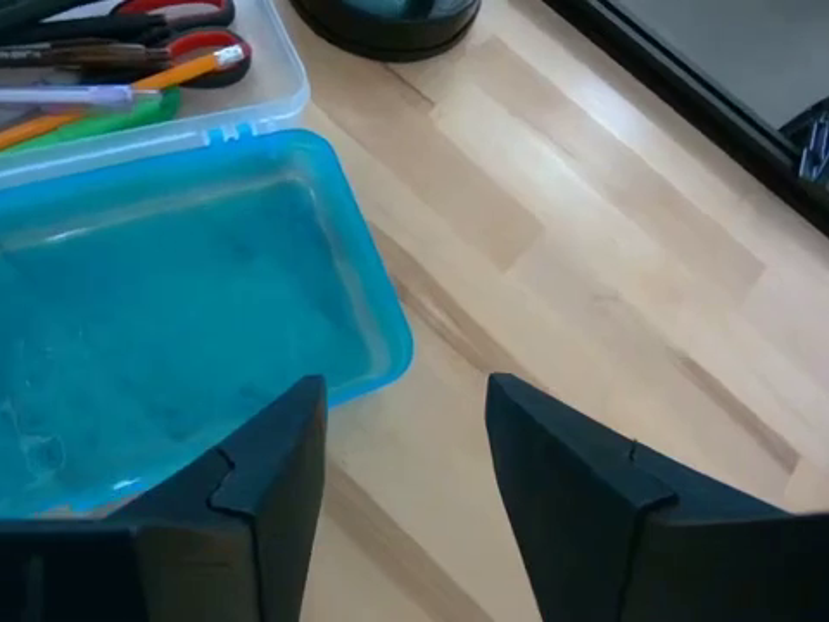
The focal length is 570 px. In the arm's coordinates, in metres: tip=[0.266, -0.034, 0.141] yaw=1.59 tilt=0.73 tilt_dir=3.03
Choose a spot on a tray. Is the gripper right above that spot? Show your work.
Tray: at (78, 78)
Going straight down, the gripper lands at: (351, 476)
Gap right in the picture ≈ -0.144 m
Gap up in the picture ≈ 0.193 m
Picture right, in the arm's axes = (cos(yaw), sin(yaw)) = (cos(1.59), sin(1.59)) = (-0.019, 1.000)
Picture up, in the arm's axes = (-sin(yaw), cos(yaw)) = (-1.000, -0.019)
Move = gap right × picture right + gap up × picture up = -0.144 × (-0.019, 1.000) + 0.193 × (-1.000, -0.019) = (-0.190, -0.148) m
New position = tip + move = (0.266, -0.034) + (-0.190, -0.148) = (0.076, -0.182) m
Distance to move = √((-0.190)² + (-0.148)²) = 0.241 m
Lined up (within 0.02 m)? 0.241 ≥ 0.02, so no
